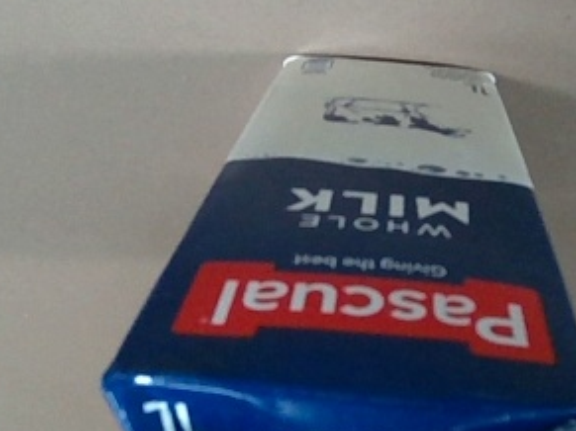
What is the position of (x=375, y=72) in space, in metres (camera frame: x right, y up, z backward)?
(0.029, 0.047, -0.254)

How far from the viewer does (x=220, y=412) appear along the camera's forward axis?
0.358ft

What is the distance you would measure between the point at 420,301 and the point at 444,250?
19 mm

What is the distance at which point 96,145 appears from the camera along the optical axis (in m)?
0.306

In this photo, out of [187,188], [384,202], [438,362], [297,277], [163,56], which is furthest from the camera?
[187,188]

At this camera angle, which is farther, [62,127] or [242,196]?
[62,127]

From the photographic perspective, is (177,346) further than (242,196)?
No

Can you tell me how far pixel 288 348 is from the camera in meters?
0.115

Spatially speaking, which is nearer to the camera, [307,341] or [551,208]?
[307,341]

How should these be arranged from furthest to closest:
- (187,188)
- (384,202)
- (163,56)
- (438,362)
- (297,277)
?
(187,188), (163,56), (384,202), (297,277), (438,362)

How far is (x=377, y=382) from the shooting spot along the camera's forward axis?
0.108m

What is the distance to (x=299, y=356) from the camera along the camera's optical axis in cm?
11.3

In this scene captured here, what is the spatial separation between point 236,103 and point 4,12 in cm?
8.9

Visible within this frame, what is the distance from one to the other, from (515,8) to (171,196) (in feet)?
0.489

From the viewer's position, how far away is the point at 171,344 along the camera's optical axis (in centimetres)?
11.6

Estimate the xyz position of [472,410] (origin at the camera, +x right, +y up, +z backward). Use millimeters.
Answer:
(26, -27, -105)

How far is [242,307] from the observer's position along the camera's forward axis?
0.124m

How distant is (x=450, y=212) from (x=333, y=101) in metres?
0.074

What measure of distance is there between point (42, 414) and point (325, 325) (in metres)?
0.285

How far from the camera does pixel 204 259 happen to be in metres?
0.138

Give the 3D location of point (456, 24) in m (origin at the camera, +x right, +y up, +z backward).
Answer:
(0.059, 0.067, -0.266)

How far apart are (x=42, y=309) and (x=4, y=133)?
8.0 centimetres

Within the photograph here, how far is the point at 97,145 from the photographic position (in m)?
0.306
